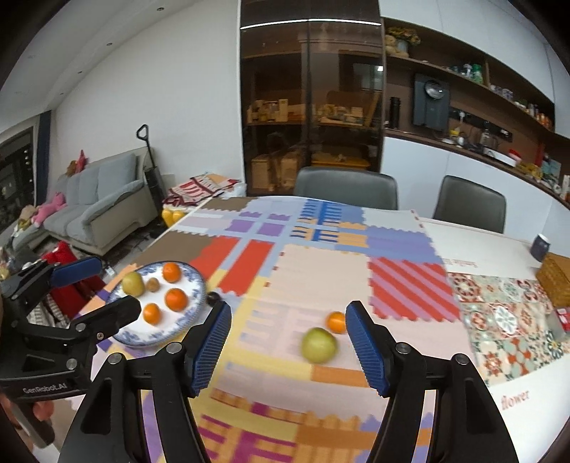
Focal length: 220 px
The depth of pixel (254,304) is 35.4 centimetres.
Pixel (235,249) has a depth from the camera of 49.1 centimetres.
Seen from the camera, pixel (264,268) lies at a depth of 43.6 centimetres.
The camera sees pixel (245,223) at a depth of 60.0 centimetres.
The straight-line distance between pixel (188,148) and pixel (264,268) is 174.5 centimetres.
